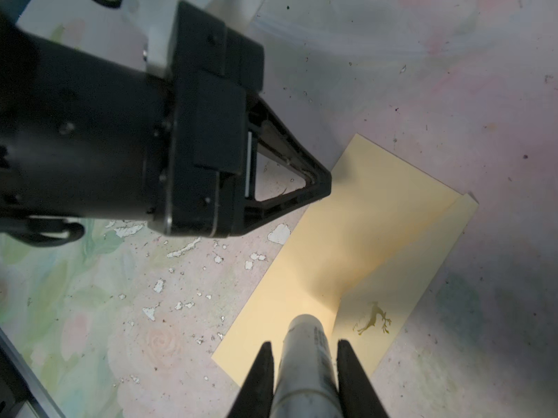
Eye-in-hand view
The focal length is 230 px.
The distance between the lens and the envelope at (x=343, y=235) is 19.2 centimeters.
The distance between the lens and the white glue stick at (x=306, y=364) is 7.6 centimeters.
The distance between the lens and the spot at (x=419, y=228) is 17.6 centimeters.
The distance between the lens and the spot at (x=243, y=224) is 10.8 centimeters.
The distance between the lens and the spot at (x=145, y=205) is 9.3 centimeters.
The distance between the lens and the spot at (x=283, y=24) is 24.9 centimeters.
